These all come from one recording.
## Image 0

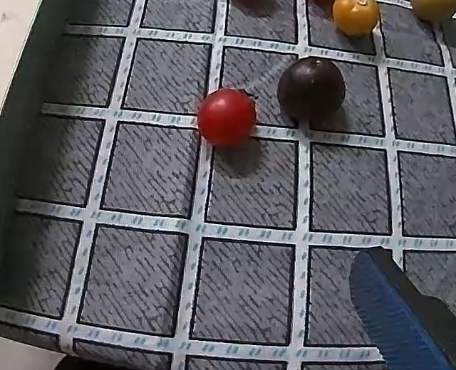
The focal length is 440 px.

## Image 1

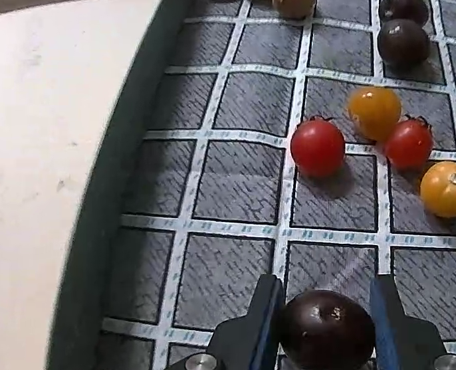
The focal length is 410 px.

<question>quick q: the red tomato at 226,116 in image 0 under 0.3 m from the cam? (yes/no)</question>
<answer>Yes</answer>
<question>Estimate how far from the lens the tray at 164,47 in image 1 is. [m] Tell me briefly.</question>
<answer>Somewhere near 0.201 m.</answer>
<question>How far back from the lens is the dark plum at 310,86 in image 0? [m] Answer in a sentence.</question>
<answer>The dark plum at 310,86 in image 0 sits about 0.164 m away.</answer>
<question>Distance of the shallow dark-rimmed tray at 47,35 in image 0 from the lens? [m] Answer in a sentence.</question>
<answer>Its depth is about 0.160 m.</answer>
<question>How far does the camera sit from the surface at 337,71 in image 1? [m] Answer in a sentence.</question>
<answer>The surface at 337,71 in image 1 sits about 0.196 m away.</answer>
